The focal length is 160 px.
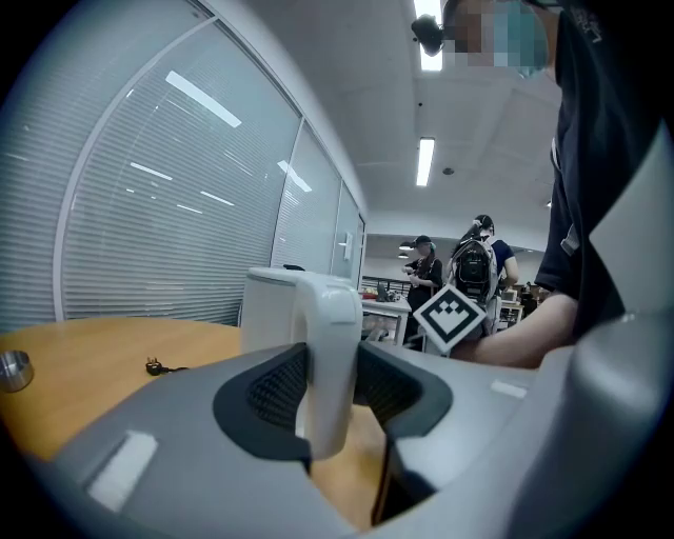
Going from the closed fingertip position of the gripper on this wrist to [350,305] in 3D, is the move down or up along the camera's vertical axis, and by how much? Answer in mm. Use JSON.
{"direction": "up", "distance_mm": 30}

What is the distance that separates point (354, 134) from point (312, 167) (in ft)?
5.758

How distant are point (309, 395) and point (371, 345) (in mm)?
54

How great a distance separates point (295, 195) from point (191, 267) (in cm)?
93.6

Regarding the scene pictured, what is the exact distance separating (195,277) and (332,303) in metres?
0.816

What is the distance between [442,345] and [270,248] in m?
1.089

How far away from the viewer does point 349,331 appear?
0.307 ft

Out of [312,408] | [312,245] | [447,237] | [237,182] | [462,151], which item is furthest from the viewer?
[447,237]

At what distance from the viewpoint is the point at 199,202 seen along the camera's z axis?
22.23 inches

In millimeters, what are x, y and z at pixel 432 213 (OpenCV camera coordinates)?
(2453, -1409, 3578)

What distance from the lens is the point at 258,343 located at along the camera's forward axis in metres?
0.132

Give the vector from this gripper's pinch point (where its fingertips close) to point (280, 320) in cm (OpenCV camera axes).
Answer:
(-5.3, -1.1, 1.2)

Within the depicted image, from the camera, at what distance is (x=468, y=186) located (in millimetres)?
2965

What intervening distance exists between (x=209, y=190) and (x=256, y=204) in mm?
309

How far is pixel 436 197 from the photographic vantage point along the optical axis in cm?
353.1

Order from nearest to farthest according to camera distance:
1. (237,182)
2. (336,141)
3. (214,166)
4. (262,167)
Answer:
(214,166)
(237,182)
(262,167)
(336,141)

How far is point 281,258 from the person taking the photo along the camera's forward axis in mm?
1163

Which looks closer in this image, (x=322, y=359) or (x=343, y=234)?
(x=322, y=359)

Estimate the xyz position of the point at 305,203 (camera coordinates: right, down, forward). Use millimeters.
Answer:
(-273, -591, 1379)

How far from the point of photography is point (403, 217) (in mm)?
3773

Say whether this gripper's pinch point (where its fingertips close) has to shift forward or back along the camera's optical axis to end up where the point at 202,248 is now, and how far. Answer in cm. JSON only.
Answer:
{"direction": "forward", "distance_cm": 50.7}

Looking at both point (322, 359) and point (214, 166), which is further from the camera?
point (214, 166)

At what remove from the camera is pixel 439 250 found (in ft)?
13.141

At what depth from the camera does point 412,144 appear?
2280 mm

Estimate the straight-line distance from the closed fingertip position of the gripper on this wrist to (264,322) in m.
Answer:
0.073

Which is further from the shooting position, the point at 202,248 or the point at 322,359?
the point at 202,248

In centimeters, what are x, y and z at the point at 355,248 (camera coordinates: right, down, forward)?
(40.8, -40.7, 329.6)
